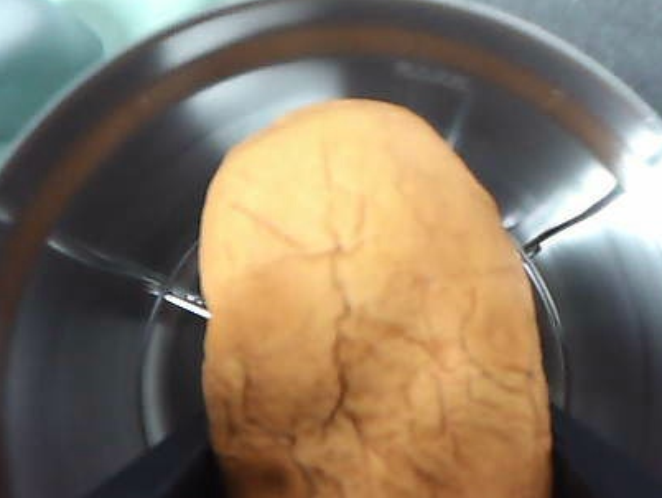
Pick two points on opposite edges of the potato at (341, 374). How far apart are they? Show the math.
Actual size: about 4.5 cm
Edge pixels: (203, 380), (541, 367)
Apparent size = sqrt((541 - 203)^2 + (380 - 367)^2) = 338 px
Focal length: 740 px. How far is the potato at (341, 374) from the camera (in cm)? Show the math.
Distance from the camera = focal length * actual size / apparent size = 740 * 4.5 / 338 = 9.9 cm
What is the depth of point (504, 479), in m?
0.092
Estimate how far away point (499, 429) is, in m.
0.093
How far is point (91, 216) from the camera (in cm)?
15.4
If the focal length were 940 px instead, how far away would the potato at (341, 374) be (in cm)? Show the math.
Distance from the camera = focal length * actual size / apparent size = 940 * 4.5 / 338 = 12.5 cm
